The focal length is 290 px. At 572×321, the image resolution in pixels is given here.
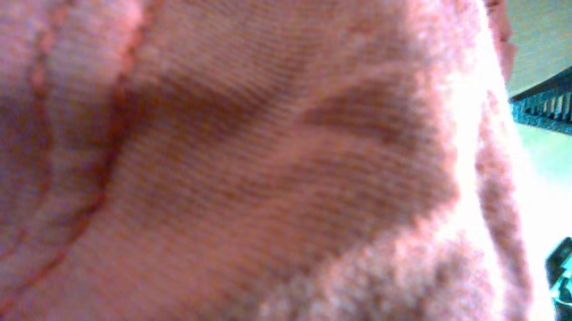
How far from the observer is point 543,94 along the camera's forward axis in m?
0.228

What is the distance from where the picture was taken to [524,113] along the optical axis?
0.240 metres
